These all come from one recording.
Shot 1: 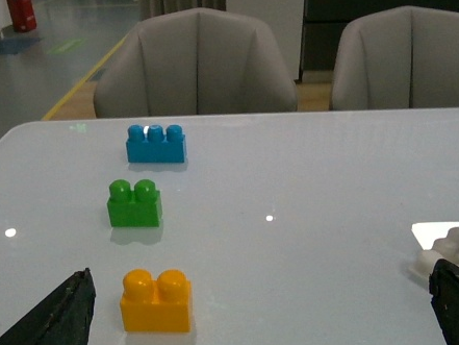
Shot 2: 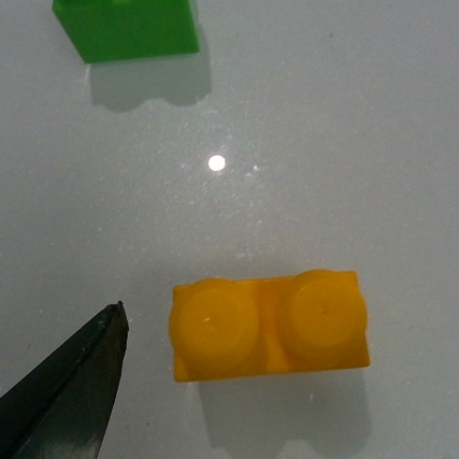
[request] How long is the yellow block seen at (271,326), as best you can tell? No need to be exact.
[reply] ~60 mm
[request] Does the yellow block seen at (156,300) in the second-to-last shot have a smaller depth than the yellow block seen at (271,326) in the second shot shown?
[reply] no
